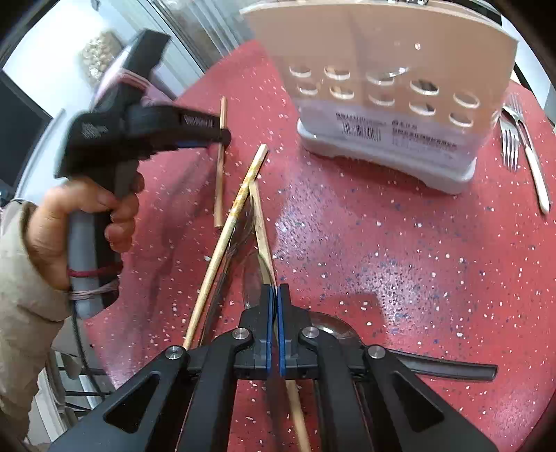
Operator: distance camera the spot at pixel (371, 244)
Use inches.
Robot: That's 4.5 inches.
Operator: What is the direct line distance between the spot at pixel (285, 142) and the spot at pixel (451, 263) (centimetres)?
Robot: Just about 15.6 centimetres.
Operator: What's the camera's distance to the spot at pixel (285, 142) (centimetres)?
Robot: It's 17.0 centimetres away.
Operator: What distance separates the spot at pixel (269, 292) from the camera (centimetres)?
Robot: It's 10.9 centimetres away.
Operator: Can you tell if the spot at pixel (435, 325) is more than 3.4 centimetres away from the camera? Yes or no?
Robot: yes
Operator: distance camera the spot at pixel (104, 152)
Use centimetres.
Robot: Looks like 8.4 centimetres.
